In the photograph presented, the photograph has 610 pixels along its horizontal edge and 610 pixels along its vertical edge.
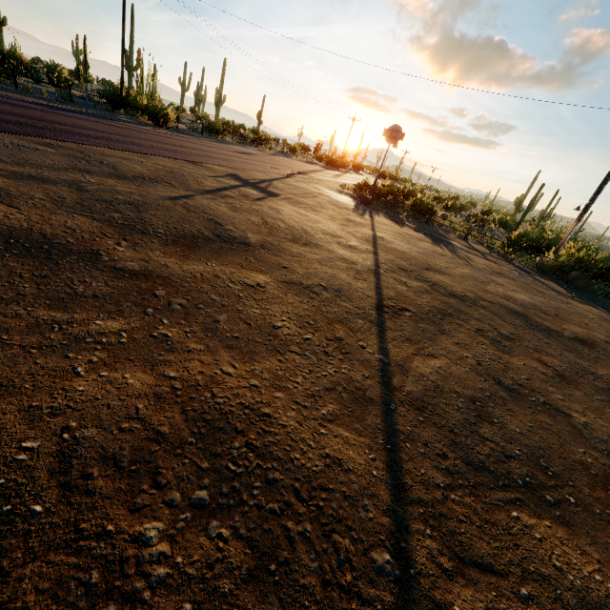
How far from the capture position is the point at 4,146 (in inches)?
272

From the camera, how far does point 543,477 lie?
333 cm

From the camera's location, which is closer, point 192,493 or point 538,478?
point 192,493

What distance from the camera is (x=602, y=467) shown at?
3.80 metres

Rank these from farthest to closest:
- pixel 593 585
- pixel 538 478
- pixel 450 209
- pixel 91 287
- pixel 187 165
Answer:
pixel 450 209 > pixel 187 165 > pixel 91 287 > pixel 538 478 > pixel 593 585

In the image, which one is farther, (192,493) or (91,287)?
(91,287)

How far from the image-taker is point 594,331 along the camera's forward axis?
364 inches

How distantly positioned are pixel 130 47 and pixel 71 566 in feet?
159

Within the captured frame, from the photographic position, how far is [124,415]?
8.11ft

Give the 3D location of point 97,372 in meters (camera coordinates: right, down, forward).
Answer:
(-1.88, 0.61, 2.76)

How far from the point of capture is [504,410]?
420 cm

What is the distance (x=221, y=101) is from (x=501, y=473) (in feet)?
153

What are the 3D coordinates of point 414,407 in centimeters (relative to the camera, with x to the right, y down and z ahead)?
(133, 124, 371)

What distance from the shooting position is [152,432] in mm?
2424

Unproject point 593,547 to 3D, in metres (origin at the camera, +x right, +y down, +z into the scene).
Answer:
(2.63, 2.21, 2.78)

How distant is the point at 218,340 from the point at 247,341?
0.35m

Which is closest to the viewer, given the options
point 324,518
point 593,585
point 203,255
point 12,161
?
point 324,518

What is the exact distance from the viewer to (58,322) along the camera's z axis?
10.2 feet

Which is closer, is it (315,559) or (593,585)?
(315,559)

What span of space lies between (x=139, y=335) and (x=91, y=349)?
466 mm

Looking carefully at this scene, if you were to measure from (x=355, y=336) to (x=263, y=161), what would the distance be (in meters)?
20.2

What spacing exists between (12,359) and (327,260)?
5.74m

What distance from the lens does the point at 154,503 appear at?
2.03m
